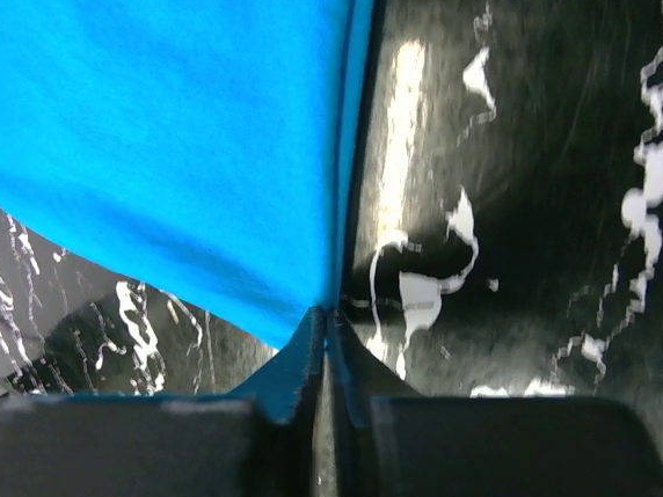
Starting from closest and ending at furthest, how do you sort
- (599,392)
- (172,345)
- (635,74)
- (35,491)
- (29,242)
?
(35,491) < (635,74) < (599,392) < (172,345) < (29,242)

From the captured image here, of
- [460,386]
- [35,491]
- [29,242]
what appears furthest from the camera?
[29,242]

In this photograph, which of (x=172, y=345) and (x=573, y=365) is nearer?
(x=573, y=365)

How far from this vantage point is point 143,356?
242 mm

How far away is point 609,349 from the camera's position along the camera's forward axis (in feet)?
0.359

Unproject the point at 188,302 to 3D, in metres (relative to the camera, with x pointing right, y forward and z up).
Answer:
(-0.062, 0.197, -0.024)

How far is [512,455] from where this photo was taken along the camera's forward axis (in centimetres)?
3.1

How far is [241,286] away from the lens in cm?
16.6

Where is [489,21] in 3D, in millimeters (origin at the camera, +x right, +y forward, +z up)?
(33, 95, 47)

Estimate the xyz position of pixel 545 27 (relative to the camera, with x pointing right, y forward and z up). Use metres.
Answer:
(0.042, 0.090, 0.044)

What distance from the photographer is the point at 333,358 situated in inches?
4.03

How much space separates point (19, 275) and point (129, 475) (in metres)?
0.317

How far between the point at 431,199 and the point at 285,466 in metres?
0.084

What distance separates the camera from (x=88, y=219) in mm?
199

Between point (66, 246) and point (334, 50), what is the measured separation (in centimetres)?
17.3

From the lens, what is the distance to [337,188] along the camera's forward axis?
12.9 centimetres

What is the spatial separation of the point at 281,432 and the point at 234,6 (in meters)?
0.113

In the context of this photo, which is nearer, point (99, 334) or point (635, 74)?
point (635, 74)

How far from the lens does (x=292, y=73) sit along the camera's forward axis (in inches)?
4.65

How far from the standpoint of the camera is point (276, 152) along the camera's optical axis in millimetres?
133

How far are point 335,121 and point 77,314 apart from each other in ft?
0.729

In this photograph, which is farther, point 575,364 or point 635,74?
point 575,364

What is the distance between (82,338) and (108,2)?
0.674ft
